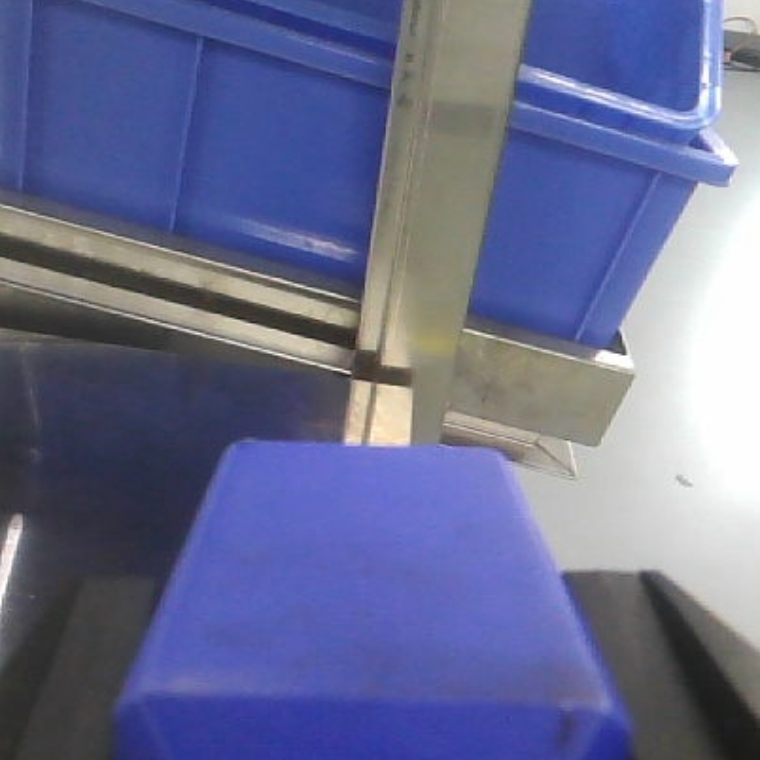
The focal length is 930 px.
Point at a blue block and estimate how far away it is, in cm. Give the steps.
Position in the image: (367, 687)
Edges: (140, 655), (596, 655)
Span in the image = 596 - 140 = 456 px
Real span ≈ 4.2 cm
Depth = focal length · real span / span in the image = 930 · 4.2 / 456 = 8.6 cm
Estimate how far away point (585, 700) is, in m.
0.079
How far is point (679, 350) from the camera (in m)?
2.160
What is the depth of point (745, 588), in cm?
153.6
